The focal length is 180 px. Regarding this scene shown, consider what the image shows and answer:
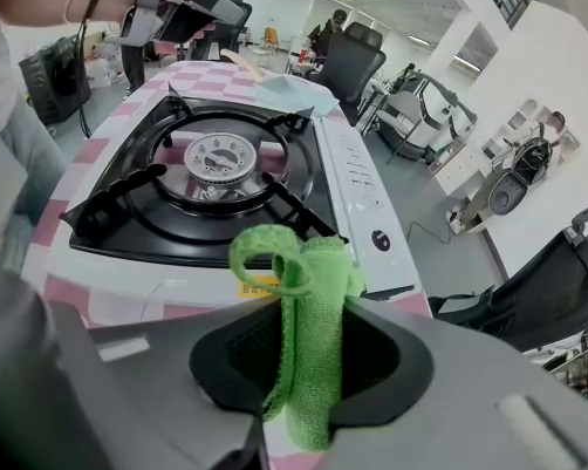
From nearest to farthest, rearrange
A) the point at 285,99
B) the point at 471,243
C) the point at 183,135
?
the point at 183,135 → the point at 285,99 → the point at 471,243

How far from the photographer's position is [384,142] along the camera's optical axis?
2.055m

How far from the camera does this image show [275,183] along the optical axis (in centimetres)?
13.0

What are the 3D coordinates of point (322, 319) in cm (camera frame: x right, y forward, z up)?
(1.2, 7.7, -3.9)

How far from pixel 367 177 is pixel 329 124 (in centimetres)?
11.3

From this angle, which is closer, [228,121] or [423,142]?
[228,121]

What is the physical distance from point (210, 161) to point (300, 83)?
462 mm

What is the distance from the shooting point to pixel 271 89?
39.8 cm

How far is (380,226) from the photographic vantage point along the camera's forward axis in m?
0.164

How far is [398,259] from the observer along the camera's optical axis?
15.3 cm

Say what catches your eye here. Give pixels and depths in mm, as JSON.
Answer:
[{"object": "green cloth", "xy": [309, 311], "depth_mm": 78}]

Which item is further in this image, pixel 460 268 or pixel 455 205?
pixel 455 205

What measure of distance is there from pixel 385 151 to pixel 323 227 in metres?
2.399

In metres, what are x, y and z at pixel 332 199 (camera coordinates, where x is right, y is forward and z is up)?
(0.036, 0.164, 0.034)

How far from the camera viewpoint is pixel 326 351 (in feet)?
0.257

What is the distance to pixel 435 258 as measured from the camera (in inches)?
52.25

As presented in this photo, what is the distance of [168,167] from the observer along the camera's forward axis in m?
0.136

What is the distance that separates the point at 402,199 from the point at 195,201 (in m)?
1.896
